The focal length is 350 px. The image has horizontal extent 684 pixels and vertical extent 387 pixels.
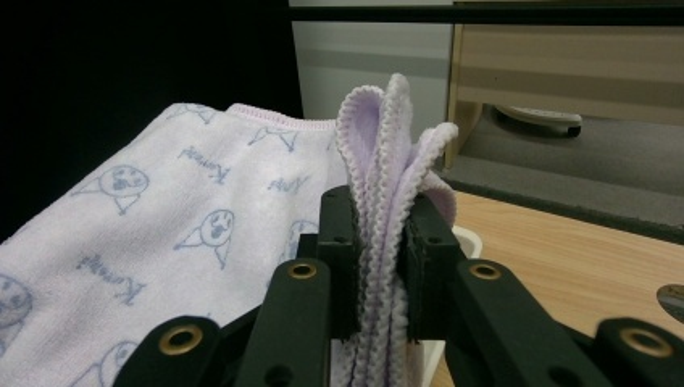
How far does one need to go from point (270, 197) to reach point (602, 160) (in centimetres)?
177.5

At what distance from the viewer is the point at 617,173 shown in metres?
1.42

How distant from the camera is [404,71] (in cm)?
137.4

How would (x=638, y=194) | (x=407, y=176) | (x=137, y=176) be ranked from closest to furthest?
(x=407, y=176) < (x=137, y=176) < (x=638, y=194)

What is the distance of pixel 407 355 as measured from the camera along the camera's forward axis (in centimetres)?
8.3

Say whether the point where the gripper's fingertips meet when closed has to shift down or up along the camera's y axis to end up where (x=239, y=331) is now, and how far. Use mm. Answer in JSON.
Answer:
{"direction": "down", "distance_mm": 19}

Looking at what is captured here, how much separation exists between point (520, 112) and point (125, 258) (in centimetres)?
188.1

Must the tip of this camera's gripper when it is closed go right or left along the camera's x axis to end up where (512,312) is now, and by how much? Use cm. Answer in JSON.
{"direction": "right", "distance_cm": 2.0}

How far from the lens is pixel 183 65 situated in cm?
104.7

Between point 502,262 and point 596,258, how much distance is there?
94mm

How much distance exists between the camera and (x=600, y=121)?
1.76 meters

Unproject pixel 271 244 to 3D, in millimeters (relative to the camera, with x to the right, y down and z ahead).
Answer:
(-26, 19, 129)

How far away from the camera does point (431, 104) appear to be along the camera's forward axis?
4.584ft

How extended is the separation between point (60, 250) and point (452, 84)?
54.68 inches

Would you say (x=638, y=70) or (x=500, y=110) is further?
(x=500, y=110)

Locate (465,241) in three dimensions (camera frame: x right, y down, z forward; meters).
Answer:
(0.104, 0.040, 0.292)

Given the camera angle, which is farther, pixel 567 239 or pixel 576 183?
pixel 576 183

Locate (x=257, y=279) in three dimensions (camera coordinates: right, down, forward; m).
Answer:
(-0.028, 0.029, 0.117)

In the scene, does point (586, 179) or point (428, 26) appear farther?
point (586, 179)

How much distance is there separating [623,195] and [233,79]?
1.50 metres

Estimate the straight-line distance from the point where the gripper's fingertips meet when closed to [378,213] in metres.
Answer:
0.02

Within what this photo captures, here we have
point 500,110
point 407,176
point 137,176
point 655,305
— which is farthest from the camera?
point 500,110

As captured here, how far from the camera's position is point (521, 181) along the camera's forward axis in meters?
1.44

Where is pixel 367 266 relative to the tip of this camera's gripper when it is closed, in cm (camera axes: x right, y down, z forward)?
(-0.2, 1.2, -2.4)

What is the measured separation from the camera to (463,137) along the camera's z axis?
64.88 inches

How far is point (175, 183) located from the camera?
0.505ft

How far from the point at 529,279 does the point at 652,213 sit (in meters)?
1.26
